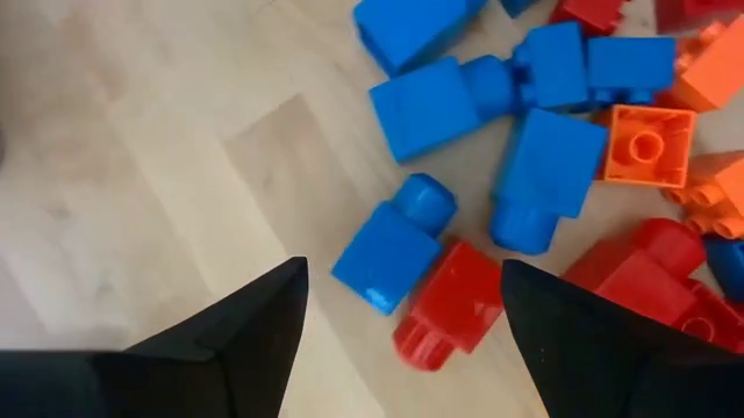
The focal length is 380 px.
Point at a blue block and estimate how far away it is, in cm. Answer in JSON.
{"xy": [724, 250], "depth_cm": 16.4}
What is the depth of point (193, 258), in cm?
20.1
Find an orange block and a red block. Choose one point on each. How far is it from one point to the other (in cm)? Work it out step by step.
Orange block: pixel (646, 157), depth ≈ 16.2 cm
Red block: pixel (456, 305), depth ≈ 16.3 cm
Offset in the image plane ≈ 10.5 cm
Depth offset = 16.3 − 16.2 = 0.1 cm
Straight-line distance = √(offset in the image plane² + depth offset²) = √(10.5² + 0.1²) = 10.5 cm
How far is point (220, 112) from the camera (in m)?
0.195
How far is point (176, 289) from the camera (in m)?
0.202
